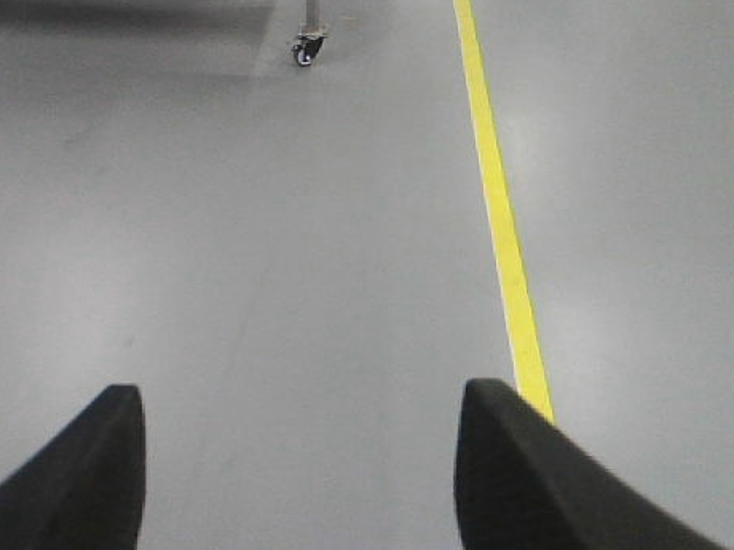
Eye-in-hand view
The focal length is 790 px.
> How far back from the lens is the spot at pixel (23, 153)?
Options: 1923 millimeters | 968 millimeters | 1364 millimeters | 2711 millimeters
1923 millimeters
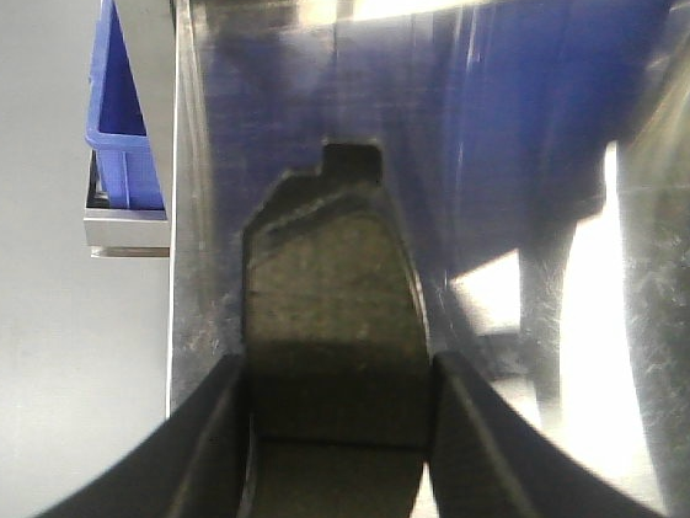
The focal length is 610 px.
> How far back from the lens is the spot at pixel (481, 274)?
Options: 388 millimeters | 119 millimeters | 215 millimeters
388 millimeters
